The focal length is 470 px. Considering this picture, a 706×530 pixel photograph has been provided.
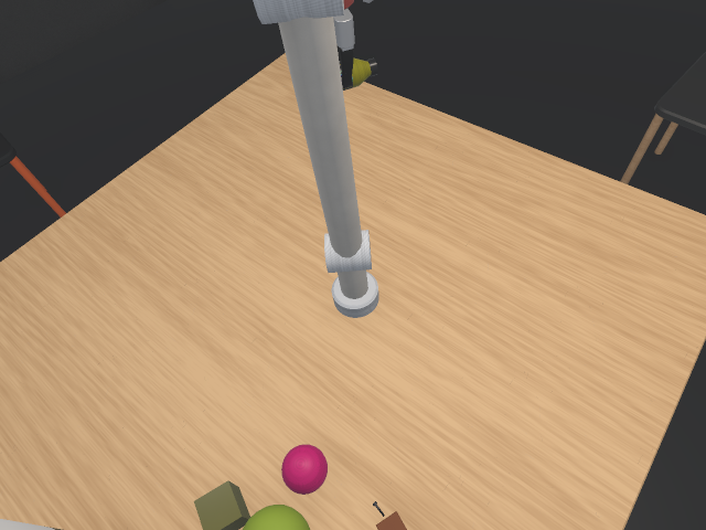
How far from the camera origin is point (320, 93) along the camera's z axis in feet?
1.27

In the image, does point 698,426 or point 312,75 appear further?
point 698,426

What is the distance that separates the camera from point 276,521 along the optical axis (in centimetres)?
50.9

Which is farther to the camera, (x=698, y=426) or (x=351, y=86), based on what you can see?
(x=698, y=426)

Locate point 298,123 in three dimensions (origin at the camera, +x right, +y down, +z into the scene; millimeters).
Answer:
(-117, -303, 1003)

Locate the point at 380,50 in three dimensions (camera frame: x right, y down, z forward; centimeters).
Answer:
(15.3, -121.4, 265.3)

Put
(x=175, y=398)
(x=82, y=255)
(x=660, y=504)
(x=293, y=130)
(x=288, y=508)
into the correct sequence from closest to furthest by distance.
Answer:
(x=288, y=508) < (x=175, y=398) < (x=82, y=255) < (x=293, y=130) < (x=660, y=504)

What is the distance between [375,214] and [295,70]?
18.76 inches

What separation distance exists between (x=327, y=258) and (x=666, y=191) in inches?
72.69

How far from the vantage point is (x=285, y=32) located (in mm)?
347

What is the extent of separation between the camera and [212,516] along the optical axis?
1.781ft

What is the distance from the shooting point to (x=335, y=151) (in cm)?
44.8

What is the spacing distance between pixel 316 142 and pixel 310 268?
14.47 inches

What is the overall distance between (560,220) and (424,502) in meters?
0.50

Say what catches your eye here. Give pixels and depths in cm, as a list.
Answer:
- block (223, 508): 54.7 cm
- ball (305, 469): 55.2 cm

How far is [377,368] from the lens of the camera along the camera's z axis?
0.67 metres

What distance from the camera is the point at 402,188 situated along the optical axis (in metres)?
0.87

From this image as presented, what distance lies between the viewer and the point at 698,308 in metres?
0.68
